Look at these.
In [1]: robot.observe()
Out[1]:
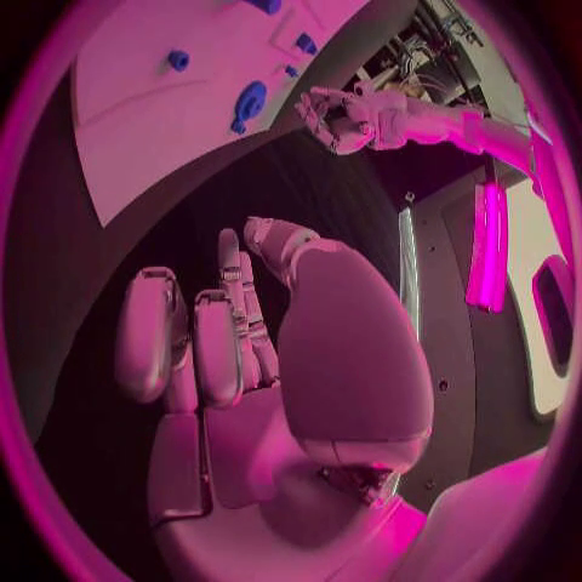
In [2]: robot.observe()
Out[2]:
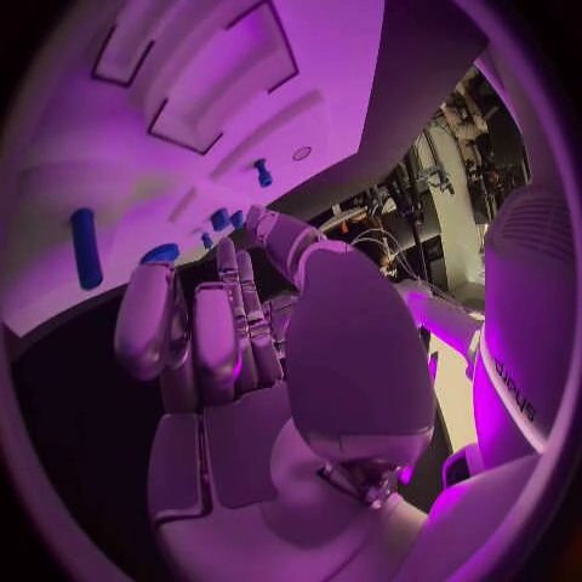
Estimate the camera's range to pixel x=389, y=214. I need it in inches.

47.2 in.

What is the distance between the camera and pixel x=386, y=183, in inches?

21.1 in.

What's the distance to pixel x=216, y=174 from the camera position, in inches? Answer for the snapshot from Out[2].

5.0 in.

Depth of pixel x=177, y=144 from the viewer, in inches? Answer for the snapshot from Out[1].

5.6 in.

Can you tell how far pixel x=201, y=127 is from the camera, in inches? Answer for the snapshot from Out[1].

6.2 in.

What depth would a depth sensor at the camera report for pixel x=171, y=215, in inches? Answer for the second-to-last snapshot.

9.3 in.

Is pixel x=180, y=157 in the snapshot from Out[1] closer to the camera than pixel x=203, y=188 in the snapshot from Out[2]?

No.

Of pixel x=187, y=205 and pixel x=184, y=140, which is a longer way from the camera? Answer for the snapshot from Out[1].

Pixel x=187, y=205.

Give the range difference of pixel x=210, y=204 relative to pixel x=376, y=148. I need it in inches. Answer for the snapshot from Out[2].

-2.3 in.

